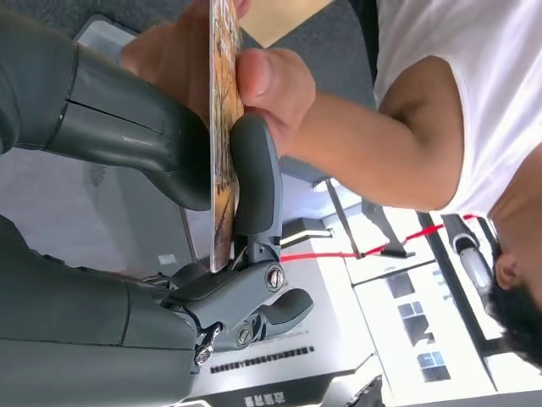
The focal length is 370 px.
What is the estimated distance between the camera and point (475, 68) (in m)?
0.522

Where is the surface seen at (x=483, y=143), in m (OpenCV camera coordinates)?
(0.290, -0.082, 0.530)

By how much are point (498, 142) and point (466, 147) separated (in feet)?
0.168

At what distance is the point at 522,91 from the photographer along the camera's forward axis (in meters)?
0.523

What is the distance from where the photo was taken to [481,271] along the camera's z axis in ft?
4.473

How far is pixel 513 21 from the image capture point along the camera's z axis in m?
0.513

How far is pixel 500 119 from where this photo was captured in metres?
0.524

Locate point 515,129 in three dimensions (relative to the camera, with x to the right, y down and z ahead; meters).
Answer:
(0.337, -0.103, 0.539)

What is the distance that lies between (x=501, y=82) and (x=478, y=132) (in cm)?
7.2

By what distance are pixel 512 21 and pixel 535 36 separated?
0.121 feet

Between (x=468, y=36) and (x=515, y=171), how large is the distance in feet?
0.672

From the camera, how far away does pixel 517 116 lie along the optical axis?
535 millimetres

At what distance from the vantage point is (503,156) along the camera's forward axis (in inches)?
21.66

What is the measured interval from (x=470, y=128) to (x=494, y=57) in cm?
9.8

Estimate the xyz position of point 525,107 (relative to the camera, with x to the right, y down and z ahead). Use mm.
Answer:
(347, -132, 534)

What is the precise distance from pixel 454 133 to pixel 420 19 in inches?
7.44

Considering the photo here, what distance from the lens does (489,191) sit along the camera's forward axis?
57.3 cm

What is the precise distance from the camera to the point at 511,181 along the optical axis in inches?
22.45
